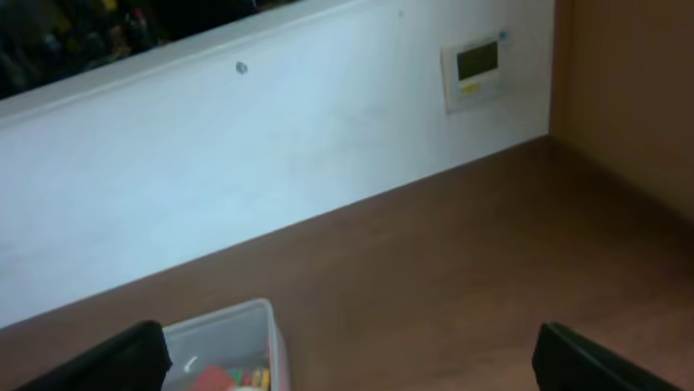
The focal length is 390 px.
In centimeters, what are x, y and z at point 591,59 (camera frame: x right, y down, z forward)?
(43.3, -24.0, 67.7)

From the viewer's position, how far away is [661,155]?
600 millimetres

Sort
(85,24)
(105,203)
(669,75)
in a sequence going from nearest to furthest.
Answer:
(669,75) → (85,24) → (105,203)

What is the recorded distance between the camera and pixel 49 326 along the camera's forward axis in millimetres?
741

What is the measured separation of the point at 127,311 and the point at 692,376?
2.800 feet

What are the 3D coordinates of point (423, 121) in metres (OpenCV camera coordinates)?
(0.151, -0.146, 0.759)

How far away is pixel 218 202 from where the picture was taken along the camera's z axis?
74.9 cm

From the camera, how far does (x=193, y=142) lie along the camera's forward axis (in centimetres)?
67.3

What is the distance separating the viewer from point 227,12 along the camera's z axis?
2.062ft

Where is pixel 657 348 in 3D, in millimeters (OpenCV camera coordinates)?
(367, 181, 448)

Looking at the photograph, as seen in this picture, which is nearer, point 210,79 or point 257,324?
point 257,324

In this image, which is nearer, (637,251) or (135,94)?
(637,251)

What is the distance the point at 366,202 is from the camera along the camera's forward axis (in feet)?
2.669

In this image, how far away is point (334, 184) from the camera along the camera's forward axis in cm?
79.0

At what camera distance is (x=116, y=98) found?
23.85 inches

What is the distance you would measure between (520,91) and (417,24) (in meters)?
0.272

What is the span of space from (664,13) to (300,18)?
0.519 meters

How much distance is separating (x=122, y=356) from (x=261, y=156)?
2.167ft

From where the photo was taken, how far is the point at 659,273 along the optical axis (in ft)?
1.718

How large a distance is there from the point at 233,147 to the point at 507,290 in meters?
0.513

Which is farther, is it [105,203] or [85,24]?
[105,203]

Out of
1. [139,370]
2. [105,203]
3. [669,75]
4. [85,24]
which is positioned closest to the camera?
[139,370]

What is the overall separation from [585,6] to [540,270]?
457mm
